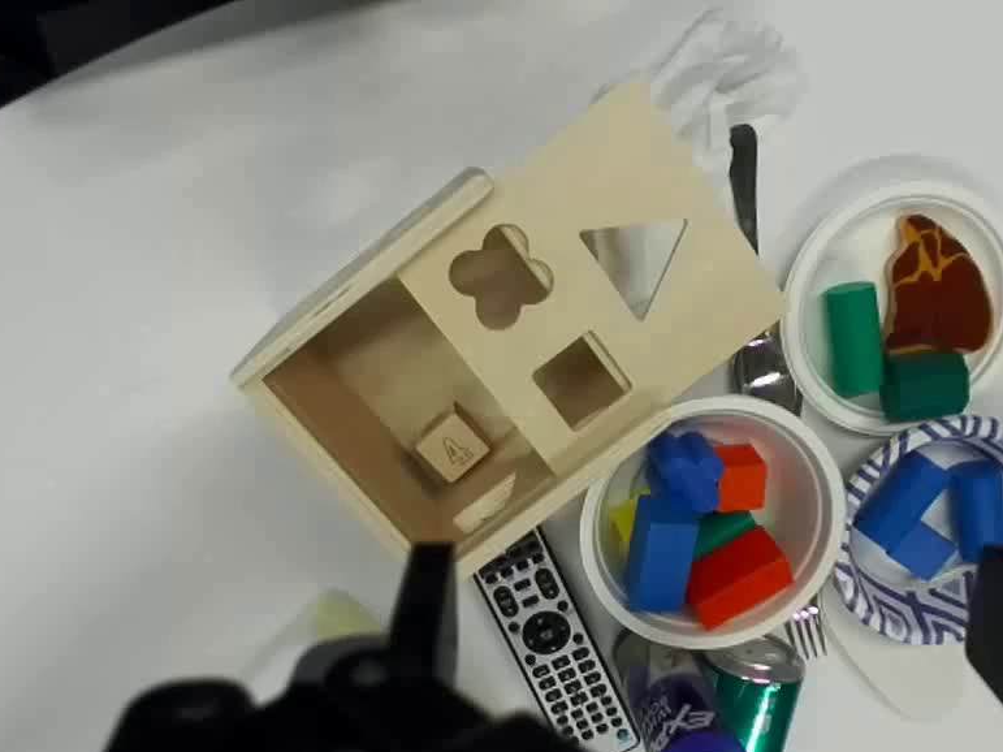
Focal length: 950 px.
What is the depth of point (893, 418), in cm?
57.3
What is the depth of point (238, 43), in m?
0.501
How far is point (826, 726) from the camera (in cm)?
67.2
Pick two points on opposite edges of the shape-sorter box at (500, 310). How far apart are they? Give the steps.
True size ~ 13.7 cm
Endpoints: (419, 208), (613, 451)
Size in the image = sqrt((613 - 419)**2 + (451 - 208)**2) = 311 px
